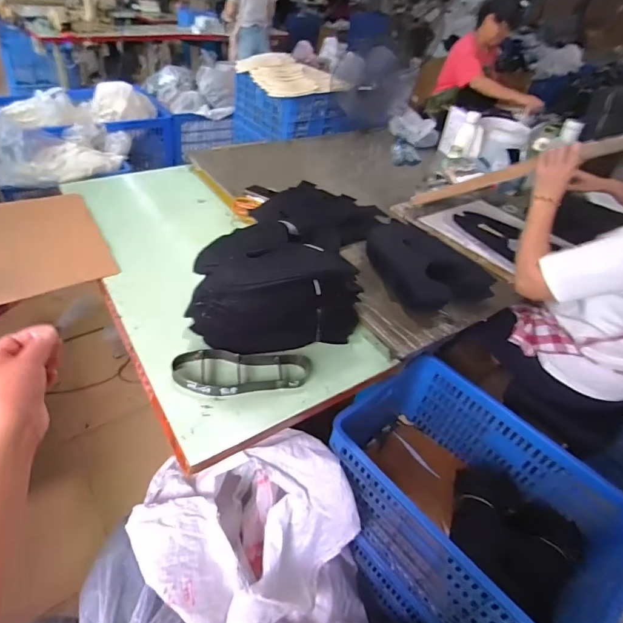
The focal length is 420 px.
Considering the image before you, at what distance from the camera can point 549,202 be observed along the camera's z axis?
0.991m

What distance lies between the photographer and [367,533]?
1.096 meters

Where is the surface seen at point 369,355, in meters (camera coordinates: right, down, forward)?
(0.133, 0.101, 1.003)

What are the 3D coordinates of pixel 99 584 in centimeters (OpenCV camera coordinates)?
(-49.3, 62.9, 94.9)

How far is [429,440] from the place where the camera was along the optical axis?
4.307 feet

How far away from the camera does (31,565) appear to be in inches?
51.39

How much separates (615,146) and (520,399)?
0.724m

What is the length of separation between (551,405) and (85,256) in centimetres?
139.7

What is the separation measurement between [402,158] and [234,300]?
1.011m

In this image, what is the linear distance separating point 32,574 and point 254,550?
0.806m

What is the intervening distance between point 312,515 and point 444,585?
0.992 ft

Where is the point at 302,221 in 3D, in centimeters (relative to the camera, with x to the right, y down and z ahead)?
(-3.2, -27.5, 125.4)

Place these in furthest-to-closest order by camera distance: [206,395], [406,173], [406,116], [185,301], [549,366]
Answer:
[406,116] > [406,173] > [549,366] > [185,301] > [206,395]

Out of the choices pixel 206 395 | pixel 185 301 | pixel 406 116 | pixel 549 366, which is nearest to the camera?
pixel 206 395

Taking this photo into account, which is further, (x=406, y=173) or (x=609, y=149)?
(x=406, y=173)

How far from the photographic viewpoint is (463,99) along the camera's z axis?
2.340m

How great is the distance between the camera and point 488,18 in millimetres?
2059

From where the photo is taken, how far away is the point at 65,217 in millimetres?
1300

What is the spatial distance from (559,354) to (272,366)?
0.729 meters

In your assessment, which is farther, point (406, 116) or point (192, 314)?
point (406, 116)

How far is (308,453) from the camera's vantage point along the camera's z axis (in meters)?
1.020

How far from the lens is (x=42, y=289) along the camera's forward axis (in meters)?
1.054

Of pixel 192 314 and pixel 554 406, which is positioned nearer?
pixel 192 314
